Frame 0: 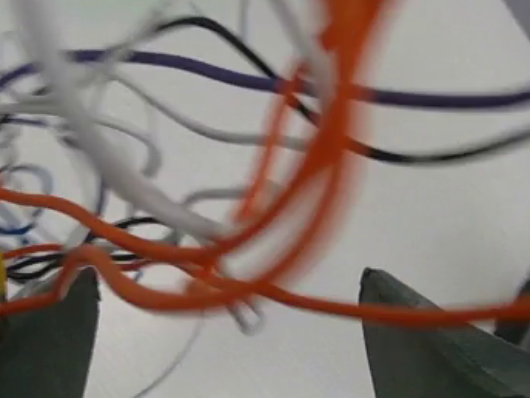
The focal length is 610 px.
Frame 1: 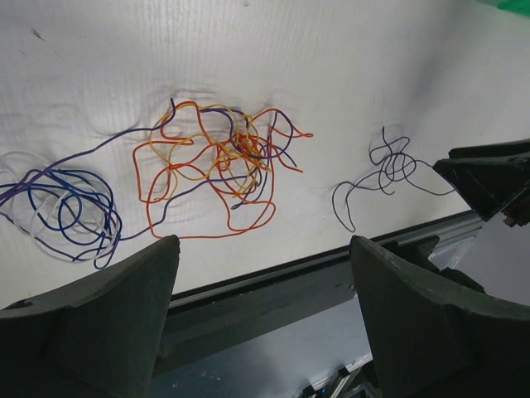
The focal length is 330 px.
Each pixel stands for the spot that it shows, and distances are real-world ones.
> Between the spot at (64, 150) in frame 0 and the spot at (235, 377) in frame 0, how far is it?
About 6.0 inches
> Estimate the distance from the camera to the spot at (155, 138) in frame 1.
About 10.1 inches
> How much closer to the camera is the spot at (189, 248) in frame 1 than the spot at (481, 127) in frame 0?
7.0 inches
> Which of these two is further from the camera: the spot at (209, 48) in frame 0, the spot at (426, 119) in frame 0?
The spot at (426, 119) in frame 0
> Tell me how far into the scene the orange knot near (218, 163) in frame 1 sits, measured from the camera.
About 11.8 inches
